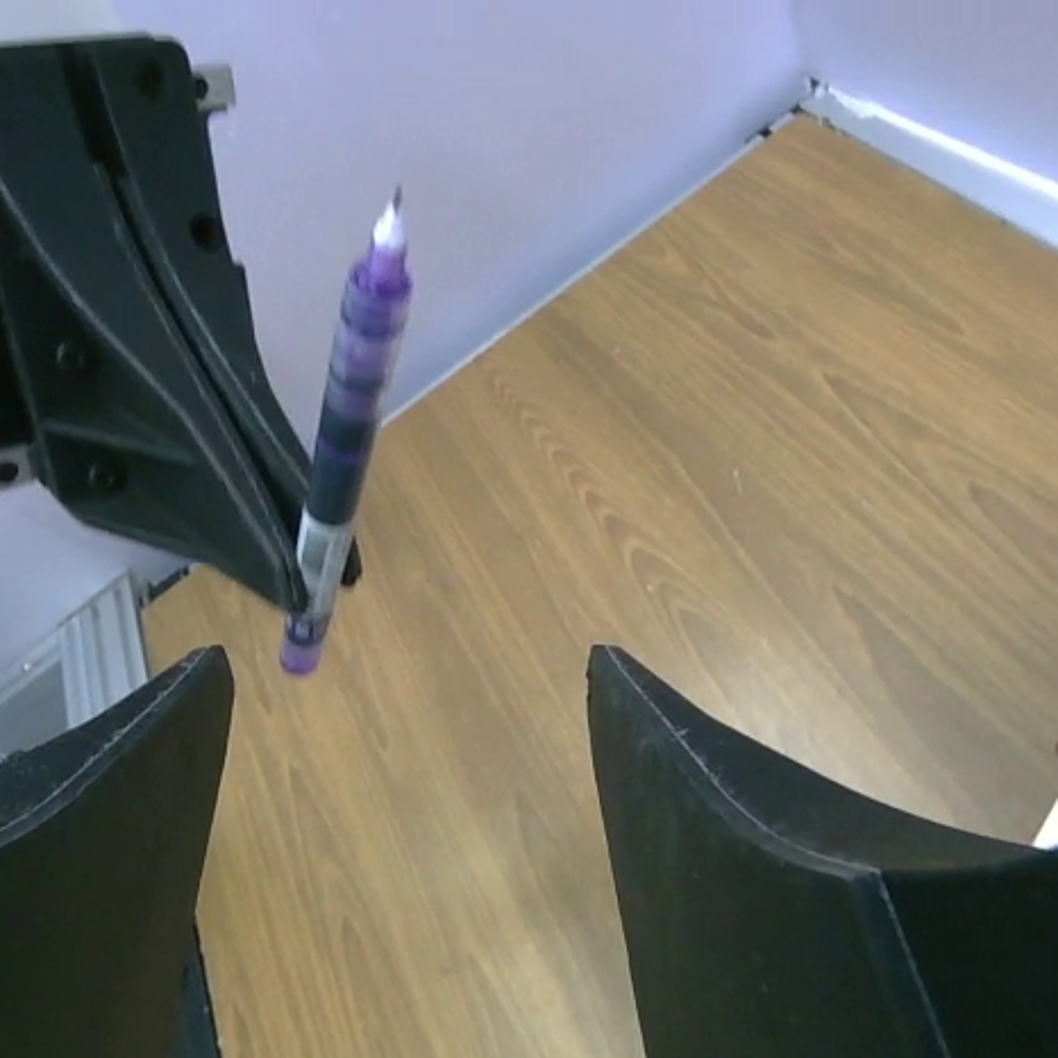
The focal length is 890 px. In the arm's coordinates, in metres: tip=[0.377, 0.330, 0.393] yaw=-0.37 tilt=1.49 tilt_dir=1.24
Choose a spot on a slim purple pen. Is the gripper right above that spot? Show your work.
Slim purple pen: at (378, 284)
Where the gripper would land: (794, 989)
Error right in the image: about 0.024 m, ignoring height (the point only appears left of the landing spot because of the viewpoint)
Error up in the image: about 0.031 m
Image right, in the arm's axes = (cos(yaw), sin(yaw)) = (cos(-0.37), sin(-0.37)) = (0.932, -0.362)
Image up, in the arm's axes = (-sin(yaw), cos(yaw)) = (0.362, 0.932)
Move = error right * image right + error up * image up = 0.024 * (0.932, -0.362) + 0.031 * (0.362, 0.932) = (0.034, 0.020) m
New position = tip + move = (0.377, 0.330) + (0.034, 0.020) = (0.411, 0.350) m
Length of the move = sqrt(0.034^2 + 0.020^2) = 0.039 m
Lined up (within 0.02 m)? 0.039 >= 0.02, so no
